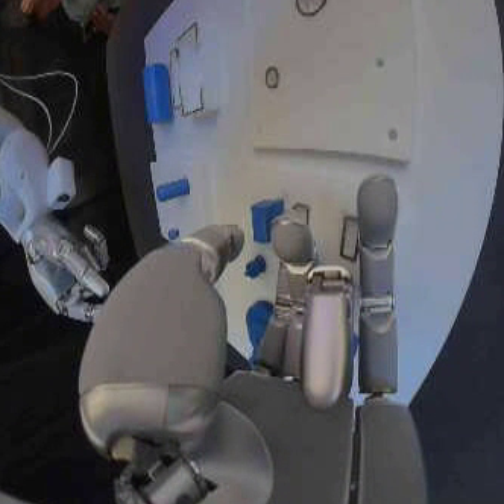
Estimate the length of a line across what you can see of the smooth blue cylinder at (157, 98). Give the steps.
Actual size: about 6.0 cm
Endpoints: (155, 64), (160, 121)
Size in pixels = sqrt((160 - 155)^2 + (121 - 64)^2) = 57 px
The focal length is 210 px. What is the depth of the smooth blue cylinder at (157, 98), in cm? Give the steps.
Depth = focal length * actual size / size in pixels = 210 * 6.0 / 57 = 22.1 cm
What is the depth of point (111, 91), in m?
0.424
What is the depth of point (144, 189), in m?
0.403
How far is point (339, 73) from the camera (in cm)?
9.2
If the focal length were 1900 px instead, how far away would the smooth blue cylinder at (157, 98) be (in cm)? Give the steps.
Depth = focal length * actual size / size in pixels = 1900 * 6.0 / 57 = 200.0 cm
